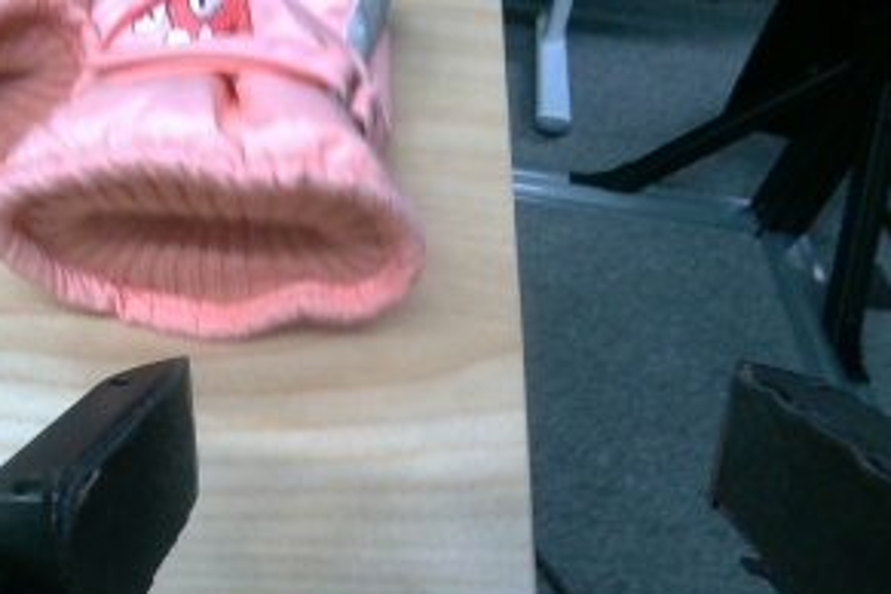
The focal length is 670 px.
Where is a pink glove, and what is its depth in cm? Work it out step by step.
Pixel: (197, 206)
Edges: (7, 168), (384, 168)
Size in the image = 384 - 7 = 377 px
Physical size ≈ 7.7 cm
Depth = focal length · physical size / size in the image = 670 · 7.7 / 377 = 13.7 cm
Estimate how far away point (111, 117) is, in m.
0.137
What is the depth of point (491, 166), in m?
0.230
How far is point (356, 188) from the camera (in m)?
0.136
